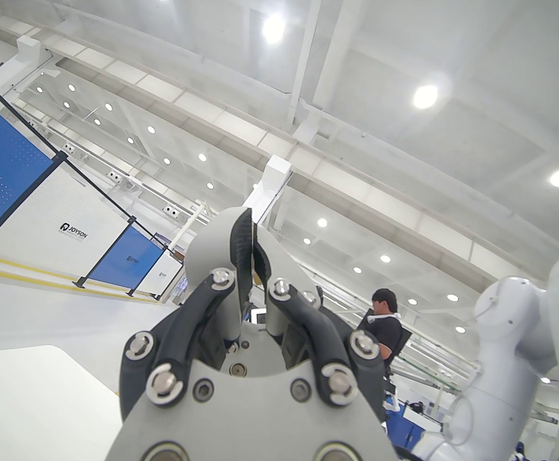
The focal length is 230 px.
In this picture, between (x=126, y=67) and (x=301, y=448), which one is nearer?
(x=301, y=448)

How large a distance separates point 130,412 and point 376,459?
67 mm

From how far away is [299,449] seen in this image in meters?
0.055

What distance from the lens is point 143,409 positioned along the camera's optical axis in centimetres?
5.9

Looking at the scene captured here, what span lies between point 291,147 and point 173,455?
486.5cm

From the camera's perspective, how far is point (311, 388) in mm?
69

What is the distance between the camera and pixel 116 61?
4911mm

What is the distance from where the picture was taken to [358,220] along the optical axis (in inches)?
188.01

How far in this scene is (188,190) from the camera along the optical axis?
6894mm

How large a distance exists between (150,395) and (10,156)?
261.5 centimetres

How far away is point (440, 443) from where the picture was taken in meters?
0.519

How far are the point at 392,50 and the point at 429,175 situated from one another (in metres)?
2.144

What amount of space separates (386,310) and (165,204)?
6.624 m

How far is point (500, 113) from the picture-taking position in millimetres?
2998

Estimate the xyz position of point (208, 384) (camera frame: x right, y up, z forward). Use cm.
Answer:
(-2.2, -4.7, 6.7)

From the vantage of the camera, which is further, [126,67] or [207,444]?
[126,67]

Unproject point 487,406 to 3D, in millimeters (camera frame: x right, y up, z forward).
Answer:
(470, -393, 498)

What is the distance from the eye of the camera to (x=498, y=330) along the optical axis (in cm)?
54.9

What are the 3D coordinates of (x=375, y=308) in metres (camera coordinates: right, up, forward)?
(0.727, -0.589, 1.786)

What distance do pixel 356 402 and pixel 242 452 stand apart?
33 mm
